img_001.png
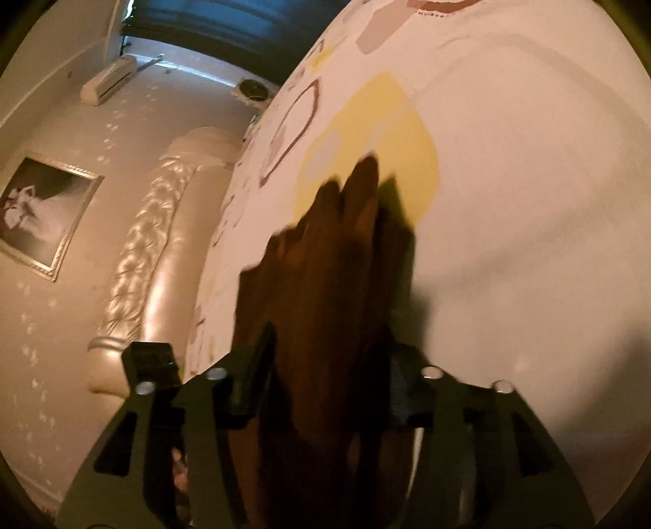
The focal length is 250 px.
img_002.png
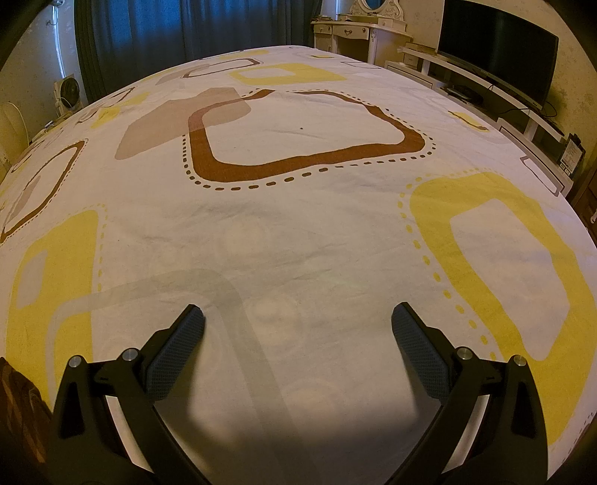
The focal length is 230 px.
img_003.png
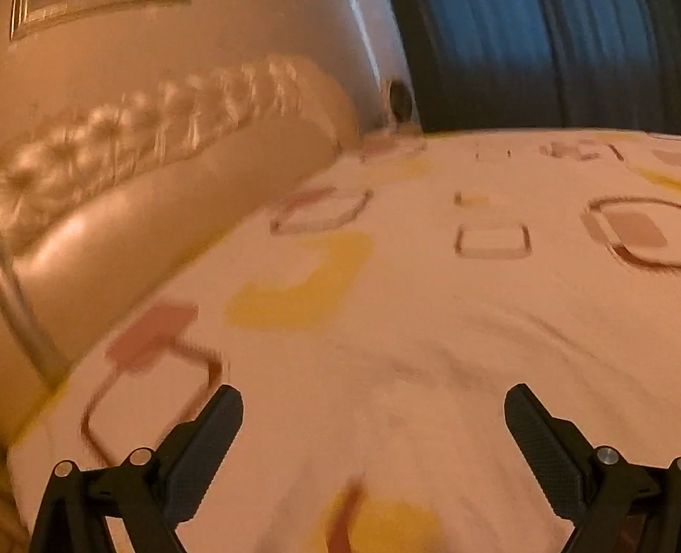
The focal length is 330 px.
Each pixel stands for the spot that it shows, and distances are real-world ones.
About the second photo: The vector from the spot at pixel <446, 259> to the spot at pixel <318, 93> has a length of 0.29 metres.
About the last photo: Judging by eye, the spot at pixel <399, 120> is 2.26 metres from the camera.
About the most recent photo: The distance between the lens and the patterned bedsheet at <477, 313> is 0.31 metres.
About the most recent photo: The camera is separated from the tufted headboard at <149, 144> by 0.71 metres.
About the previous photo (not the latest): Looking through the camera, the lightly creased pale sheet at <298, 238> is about 0.13 metres away.
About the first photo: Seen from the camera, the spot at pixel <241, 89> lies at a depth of 2.08 metres.
